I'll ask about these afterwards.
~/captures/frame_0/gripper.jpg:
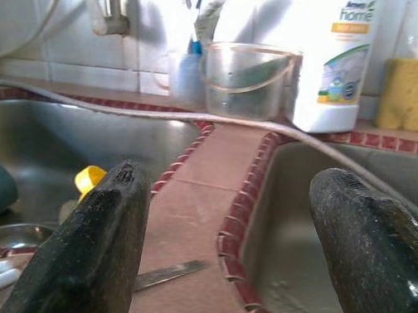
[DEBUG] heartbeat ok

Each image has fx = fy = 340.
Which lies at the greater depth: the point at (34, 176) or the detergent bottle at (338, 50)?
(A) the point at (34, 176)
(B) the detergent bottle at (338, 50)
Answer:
A
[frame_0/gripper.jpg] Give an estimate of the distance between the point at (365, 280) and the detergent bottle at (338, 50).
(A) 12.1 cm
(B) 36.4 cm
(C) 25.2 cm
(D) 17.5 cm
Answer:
B
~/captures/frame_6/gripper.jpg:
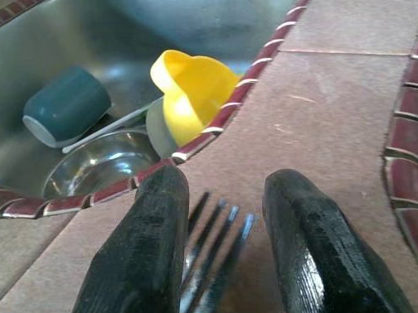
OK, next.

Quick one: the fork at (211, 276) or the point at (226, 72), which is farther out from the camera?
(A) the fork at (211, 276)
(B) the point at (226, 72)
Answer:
B
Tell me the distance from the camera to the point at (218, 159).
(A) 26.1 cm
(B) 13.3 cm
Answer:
B
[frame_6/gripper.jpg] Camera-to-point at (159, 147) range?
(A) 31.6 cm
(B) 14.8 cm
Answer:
A
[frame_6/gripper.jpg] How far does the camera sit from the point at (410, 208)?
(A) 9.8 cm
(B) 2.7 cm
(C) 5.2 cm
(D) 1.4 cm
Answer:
A
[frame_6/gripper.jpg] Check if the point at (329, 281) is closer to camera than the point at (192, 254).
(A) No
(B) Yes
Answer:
B
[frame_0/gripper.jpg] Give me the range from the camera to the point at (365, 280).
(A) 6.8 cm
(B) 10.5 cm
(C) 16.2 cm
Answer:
A
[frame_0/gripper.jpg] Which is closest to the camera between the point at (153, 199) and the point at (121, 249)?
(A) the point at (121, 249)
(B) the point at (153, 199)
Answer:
A
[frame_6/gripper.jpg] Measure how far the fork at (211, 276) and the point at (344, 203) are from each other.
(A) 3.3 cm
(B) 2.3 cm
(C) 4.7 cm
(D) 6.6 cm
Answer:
C
